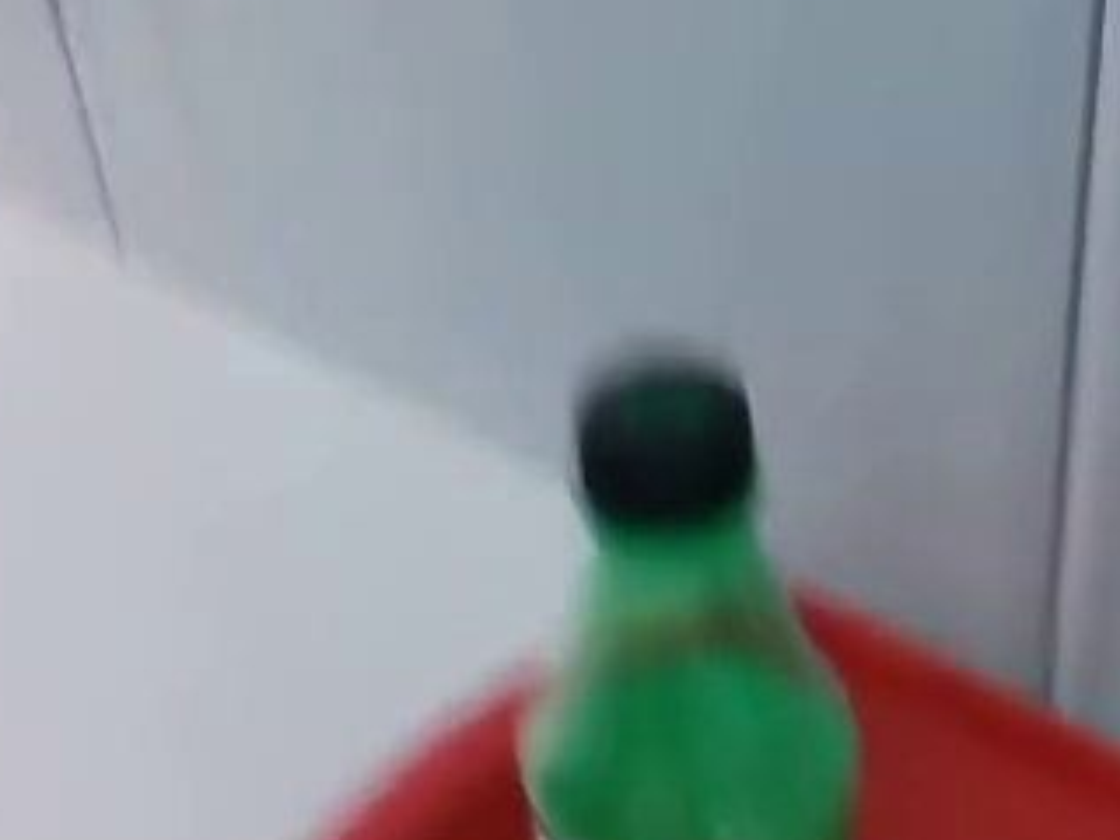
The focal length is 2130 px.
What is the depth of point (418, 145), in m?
0.651
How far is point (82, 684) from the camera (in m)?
0.641
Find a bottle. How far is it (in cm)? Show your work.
Location: (691, 740)
Edge pixels: (531, 797), (856, 787)
Span in the image = √((856 - 531)² + (797 - 787)²) = 325 px
Actual span ≈ 5.8 cm
Depth = focal length · actual span / span in the image = 2130 · 5.8 / 325 = 38.0 cm
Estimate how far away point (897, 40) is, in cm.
50.2
